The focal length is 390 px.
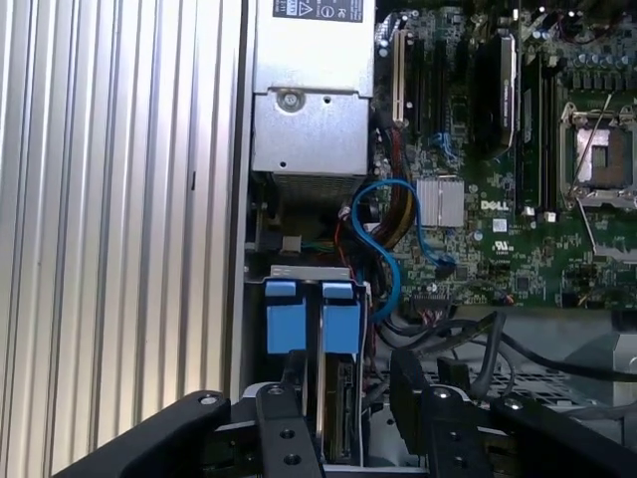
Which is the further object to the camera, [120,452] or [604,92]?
[604,92]

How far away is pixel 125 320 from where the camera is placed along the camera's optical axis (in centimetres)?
37.0

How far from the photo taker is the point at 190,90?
0.379 m

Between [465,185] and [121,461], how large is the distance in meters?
0.345

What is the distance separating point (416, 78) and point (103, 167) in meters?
0.306

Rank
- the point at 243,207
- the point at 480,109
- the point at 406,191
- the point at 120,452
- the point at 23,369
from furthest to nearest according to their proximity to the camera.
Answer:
1. the point at 23,369
2. the point at 480,109
3. the point at 406,191
4. the point at 243,207
5. the point at 120,452

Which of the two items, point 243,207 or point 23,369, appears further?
point 23,369

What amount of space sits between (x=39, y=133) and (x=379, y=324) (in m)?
0.369

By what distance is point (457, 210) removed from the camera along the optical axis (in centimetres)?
35.1

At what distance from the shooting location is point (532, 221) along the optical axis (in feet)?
1.186

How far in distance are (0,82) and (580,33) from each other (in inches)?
21.78

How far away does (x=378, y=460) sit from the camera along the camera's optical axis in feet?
0.858

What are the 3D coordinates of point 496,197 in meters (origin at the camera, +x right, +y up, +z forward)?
(0.163, 0.042, 0.362)

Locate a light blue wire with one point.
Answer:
(394,275)

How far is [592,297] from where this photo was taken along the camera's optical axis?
1.179ft

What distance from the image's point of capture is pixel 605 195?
0.357 m

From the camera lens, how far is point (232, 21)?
385mm

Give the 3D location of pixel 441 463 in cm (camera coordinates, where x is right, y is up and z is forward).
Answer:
(2.5, -4.6, 8.1)
